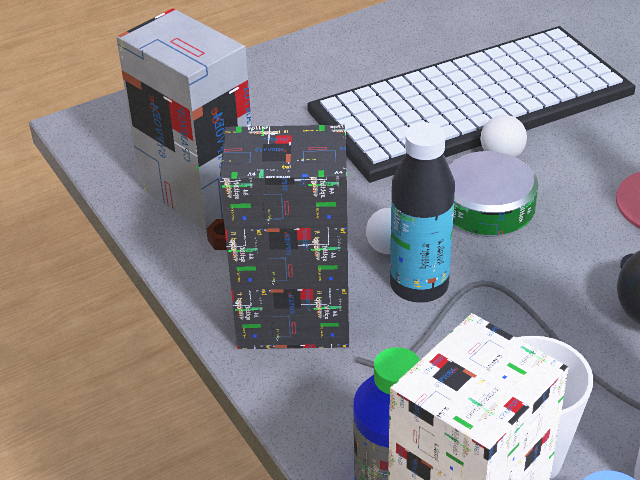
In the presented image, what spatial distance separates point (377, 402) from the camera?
2.501 feet

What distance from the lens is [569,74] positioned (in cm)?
118.9

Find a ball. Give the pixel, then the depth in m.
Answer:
(504, 135), 1.083 m

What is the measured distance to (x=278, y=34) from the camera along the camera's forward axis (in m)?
2.633

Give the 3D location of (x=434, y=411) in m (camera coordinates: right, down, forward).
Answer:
(0.061, 0.092, 0.635)

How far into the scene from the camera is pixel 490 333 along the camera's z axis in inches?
26.66

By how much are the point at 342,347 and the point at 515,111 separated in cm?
34.1

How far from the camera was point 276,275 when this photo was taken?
88.5cm

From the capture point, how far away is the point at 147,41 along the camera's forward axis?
981mm

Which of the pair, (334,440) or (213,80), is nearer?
(334,440)

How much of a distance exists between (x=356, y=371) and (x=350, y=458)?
85mm

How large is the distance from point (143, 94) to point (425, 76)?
1.060 feet

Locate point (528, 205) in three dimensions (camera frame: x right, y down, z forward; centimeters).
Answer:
(18.0, -3.0, 102.2)

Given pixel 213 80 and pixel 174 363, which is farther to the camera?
pixel 174 363

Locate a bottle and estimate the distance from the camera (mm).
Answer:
(422,217), 913 mm

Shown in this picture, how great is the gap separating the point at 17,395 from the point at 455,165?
40.98 inches

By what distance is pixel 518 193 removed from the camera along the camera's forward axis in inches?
40.21

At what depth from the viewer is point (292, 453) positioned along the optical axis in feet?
2.820
